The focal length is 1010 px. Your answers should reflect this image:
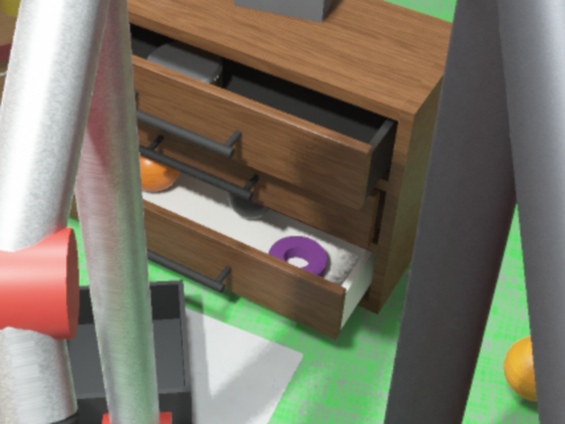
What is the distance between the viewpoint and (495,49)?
1.882ft

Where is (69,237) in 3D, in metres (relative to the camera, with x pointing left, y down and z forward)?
(0.108, 0.013, 0.506)

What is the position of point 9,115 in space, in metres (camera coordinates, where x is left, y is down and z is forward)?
(0.136, -0.048, 0.499)

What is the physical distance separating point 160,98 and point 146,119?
1.37 inches

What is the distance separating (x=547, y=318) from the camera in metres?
0.40

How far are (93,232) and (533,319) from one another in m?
0.35

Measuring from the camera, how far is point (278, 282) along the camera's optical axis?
112.4cm

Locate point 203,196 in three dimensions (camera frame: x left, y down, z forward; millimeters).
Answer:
(101, -19, 1285)

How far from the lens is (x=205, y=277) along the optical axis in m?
1.13

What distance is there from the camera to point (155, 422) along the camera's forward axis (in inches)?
35.09

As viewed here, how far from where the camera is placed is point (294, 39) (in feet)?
3.44

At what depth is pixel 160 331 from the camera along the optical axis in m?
1.15

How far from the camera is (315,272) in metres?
1.18

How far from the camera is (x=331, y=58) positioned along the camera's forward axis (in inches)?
40.50
